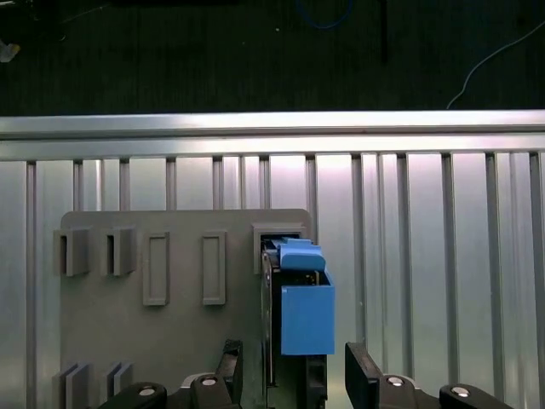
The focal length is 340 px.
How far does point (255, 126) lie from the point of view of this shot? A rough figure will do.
Looks like 29 centimetres.
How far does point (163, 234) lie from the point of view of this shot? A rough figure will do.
Looks like 27 centimetres.
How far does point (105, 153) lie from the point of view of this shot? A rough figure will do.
Looks like 28 centimetres.
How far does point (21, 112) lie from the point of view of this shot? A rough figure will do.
Looks like 109 centimetres.
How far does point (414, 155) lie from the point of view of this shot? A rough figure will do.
Looks like 29 centimetres.
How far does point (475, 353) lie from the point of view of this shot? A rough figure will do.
Looks like 29 centimetres.
